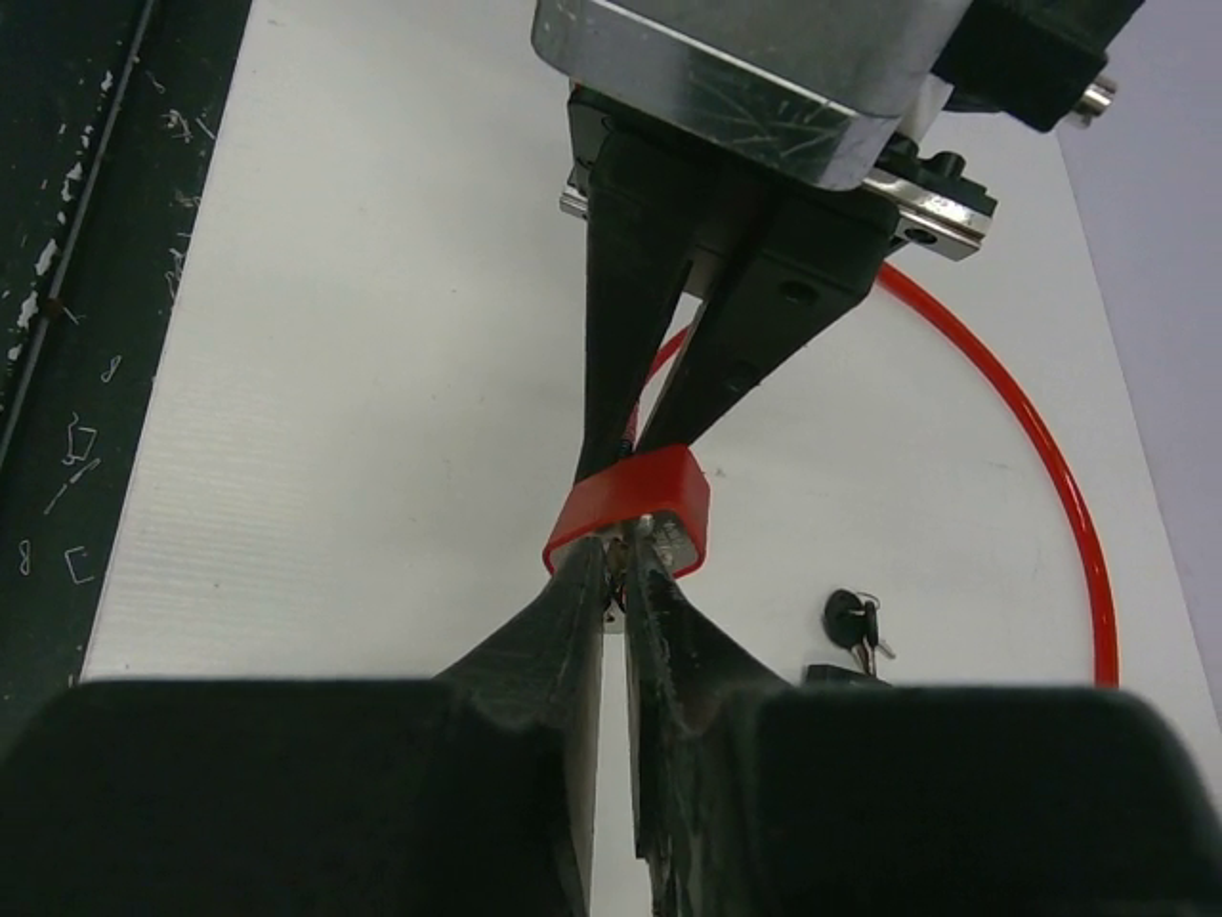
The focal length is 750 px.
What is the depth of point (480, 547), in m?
0.329
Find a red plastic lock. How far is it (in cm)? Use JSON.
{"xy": [659, 486], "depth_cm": 16.0}
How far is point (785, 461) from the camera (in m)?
0.429
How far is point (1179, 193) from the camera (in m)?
0.626
